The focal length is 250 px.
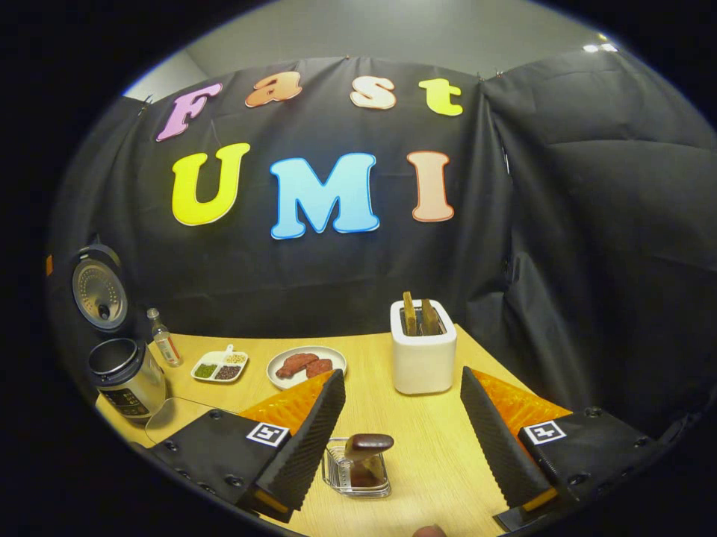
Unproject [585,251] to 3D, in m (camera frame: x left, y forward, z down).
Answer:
(-0.685, 0.487, -0.066)

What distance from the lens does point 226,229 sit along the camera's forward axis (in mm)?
765

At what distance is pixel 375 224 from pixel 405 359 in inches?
22.87

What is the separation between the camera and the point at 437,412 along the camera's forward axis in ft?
1.20

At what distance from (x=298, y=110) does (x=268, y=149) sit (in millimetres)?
225

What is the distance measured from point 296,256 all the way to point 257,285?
0.630 feet

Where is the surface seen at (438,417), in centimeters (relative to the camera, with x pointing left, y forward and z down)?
(-13.5, 35.1, 31.9)

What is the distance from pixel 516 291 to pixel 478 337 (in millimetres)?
272

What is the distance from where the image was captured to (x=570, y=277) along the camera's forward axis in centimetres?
55.3

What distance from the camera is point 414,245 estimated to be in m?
0.89

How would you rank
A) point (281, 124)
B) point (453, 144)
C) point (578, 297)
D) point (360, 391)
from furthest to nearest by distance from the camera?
point (453, 144) → point (281, 124) → point (578, 297) → point (360, 391)

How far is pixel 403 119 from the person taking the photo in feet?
2.66

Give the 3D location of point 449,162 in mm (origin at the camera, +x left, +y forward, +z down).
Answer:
(-356, 860, -505)

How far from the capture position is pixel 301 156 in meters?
0.78

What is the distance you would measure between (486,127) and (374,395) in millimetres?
1254

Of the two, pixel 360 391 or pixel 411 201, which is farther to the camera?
pixel 411 201

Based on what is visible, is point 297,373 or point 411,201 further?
point 411,201

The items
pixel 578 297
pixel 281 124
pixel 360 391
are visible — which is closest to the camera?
pixel 360 391

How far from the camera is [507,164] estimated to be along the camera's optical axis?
0.78 metres

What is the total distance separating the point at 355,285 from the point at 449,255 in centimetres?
39.9

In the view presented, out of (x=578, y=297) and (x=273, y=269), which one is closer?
(x=578, y=297)

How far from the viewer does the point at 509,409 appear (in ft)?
0.24

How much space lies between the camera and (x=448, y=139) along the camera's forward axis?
2.785 ft
